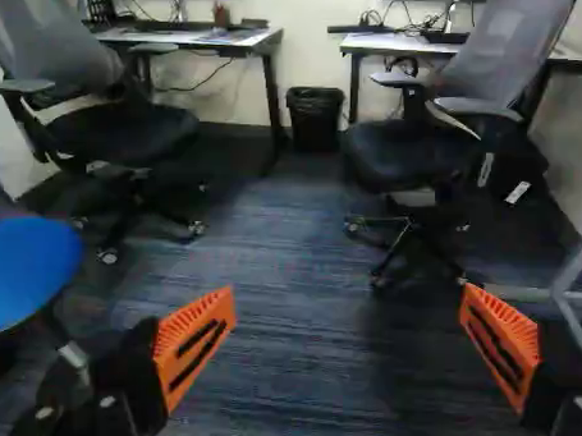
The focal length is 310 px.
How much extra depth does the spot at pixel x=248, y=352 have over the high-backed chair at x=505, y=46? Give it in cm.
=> 25
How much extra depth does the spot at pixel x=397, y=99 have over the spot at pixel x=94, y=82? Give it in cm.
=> 61
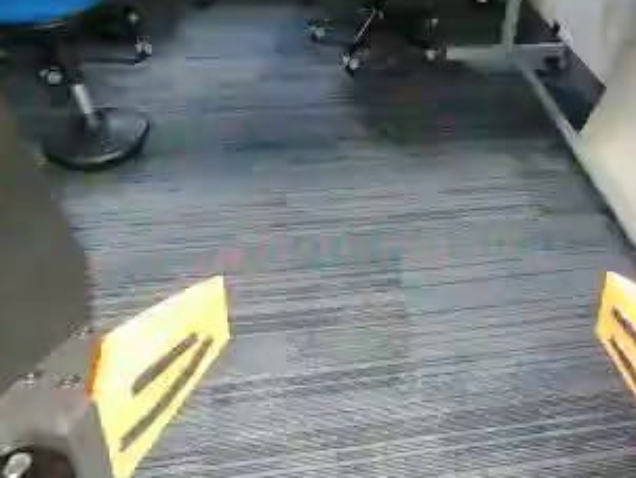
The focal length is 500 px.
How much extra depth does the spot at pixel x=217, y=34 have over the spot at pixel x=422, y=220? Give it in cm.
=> 98
